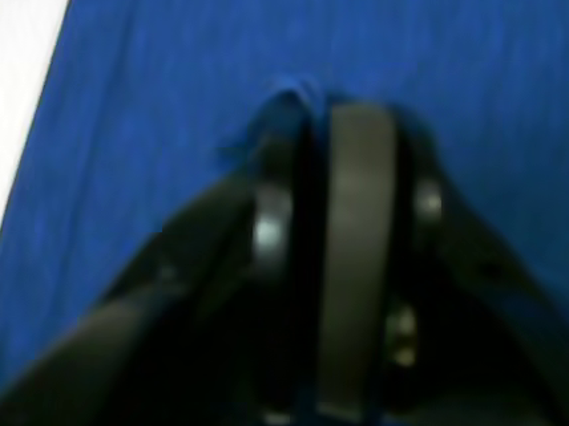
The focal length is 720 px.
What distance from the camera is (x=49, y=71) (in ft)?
0.676

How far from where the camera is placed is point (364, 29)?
0.631 feet

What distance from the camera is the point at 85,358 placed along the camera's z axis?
2.90 inches

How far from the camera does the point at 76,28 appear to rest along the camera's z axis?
8.23 inches

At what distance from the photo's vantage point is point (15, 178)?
0.654 ft

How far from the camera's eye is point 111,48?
0.207 metres

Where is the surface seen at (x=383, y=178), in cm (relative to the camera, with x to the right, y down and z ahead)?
(1.4, -0.5, 9.7)

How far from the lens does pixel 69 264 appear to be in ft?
0.630

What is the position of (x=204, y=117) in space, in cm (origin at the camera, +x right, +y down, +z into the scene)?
(-2.1, -2.6, 19.8)

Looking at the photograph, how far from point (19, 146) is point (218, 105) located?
5.7 centimetres

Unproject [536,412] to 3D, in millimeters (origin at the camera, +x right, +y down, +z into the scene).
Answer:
(24, 19, 68)

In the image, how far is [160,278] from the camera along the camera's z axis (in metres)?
0.088

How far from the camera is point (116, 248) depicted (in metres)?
0.192
